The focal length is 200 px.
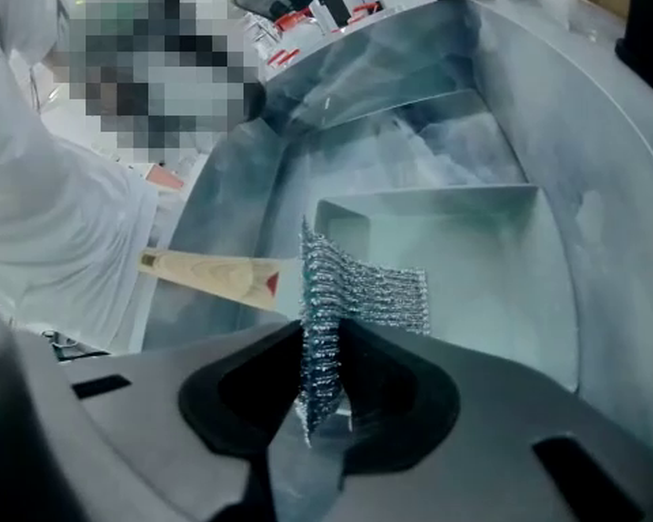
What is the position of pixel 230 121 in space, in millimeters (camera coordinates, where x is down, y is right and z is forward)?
(-77, -56, 94)

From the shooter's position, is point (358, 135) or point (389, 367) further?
point (358, 135)

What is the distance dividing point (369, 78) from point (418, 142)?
118 mm

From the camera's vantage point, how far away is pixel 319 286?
0.110 m

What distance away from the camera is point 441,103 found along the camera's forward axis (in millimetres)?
215

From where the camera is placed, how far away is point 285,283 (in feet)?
0.514

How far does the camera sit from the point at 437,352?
0.223 ft

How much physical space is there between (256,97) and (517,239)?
22.2 cm

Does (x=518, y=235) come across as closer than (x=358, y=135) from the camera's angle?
Yes

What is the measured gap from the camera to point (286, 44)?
75.4 cm

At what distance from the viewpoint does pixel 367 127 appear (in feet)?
0.872

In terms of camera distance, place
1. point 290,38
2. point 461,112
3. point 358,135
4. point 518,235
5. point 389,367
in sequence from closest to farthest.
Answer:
1. point 389,367
2. point 518,235
3. point 461,112
4. point 358,135
5. point 290,38

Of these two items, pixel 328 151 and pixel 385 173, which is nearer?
pixel 385 173

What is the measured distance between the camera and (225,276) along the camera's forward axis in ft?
0.510

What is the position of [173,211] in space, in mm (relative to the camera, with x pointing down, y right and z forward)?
(-52, -184, 208)

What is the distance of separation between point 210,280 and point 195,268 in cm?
1.9

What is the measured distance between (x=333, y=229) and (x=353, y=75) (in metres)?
0.225

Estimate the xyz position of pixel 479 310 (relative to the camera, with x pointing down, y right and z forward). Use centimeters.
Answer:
(4.4, 12.1, 14.5)

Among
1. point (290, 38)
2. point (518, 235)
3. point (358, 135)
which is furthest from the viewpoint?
point (290, 38)

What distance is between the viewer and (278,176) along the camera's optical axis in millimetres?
325

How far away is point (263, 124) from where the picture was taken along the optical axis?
0.985ft

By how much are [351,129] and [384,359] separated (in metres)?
0.317

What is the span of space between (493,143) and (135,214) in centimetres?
56.3
